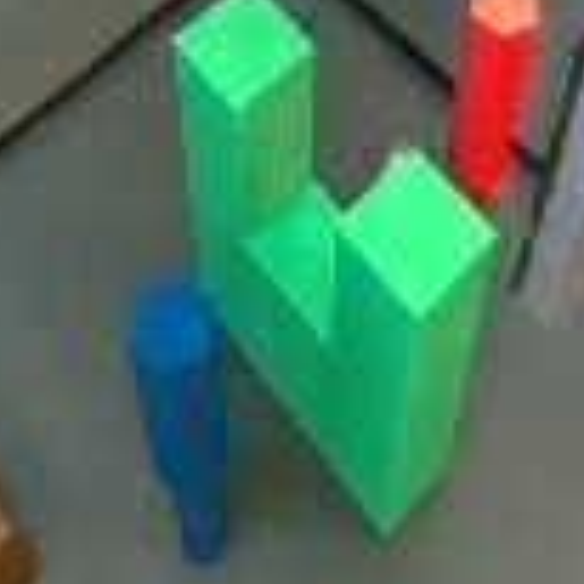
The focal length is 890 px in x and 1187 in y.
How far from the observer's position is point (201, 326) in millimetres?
215

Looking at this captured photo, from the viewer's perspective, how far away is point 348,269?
0.233 metres

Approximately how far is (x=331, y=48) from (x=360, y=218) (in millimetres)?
183

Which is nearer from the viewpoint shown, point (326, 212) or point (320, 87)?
point (326, 212)

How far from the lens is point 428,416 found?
0.261 m

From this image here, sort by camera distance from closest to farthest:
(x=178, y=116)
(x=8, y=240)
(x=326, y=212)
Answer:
(x=326, y=212)
(x=8, y=240)
(x=178, y=116)

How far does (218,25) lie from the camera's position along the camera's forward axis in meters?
0.261

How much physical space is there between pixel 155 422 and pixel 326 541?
89 mm

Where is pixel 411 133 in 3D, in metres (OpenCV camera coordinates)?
(0.051, -0.051, 0.376)

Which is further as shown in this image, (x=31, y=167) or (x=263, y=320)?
(x=31, y=167)

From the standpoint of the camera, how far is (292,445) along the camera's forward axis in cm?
31.2

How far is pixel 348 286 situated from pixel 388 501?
6.9cm

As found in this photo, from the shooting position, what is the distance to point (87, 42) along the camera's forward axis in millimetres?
383

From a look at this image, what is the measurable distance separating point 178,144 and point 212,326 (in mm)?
169

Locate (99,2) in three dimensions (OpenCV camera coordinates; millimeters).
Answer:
(-84, -95, 384)

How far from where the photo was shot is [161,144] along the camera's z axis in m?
0.373

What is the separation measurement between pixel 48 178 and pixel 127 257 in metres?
0.047

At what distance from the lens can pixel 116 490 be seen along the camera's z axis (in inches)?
11.99

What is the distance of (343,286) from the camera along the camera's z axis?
0.791ft

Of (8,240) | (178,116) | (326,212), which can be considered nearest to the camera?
(326,212)

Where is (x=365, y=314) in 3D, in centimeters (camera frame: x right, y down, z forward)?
(2.0, 0.4, 23.7)

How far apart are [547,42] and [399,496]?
162 millimetres

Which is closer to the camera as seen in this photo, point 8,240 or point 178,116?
point 8,240
